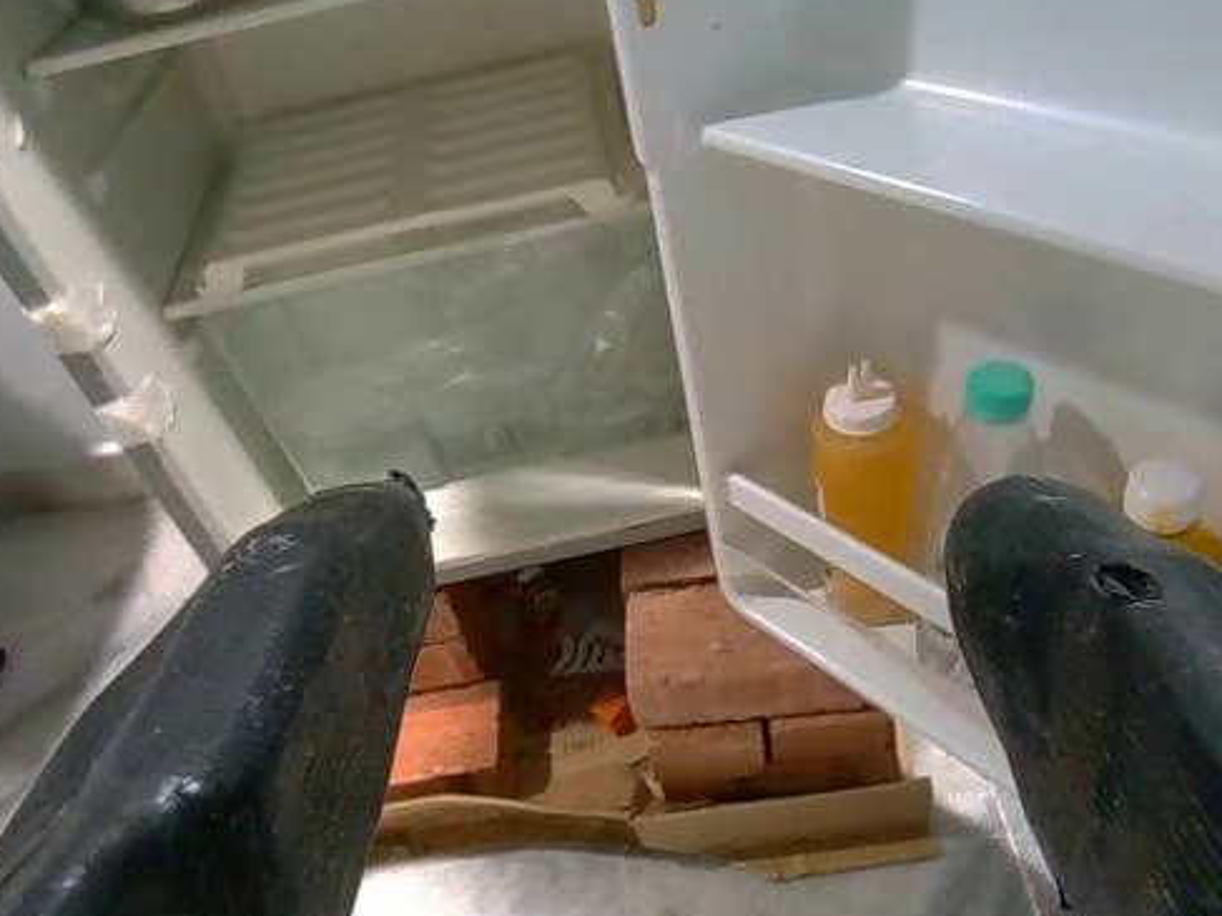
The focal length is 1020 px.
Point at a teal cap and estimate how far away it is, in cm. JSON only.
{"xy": [994, 385], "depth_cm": 47.3}
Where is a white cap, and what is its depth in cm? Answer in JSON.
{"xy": [861, 407], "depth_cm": 54.2}
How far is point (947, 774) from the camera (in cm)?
89.9
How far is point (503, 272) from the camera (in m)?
0.756
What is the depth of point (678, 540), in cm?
86.8
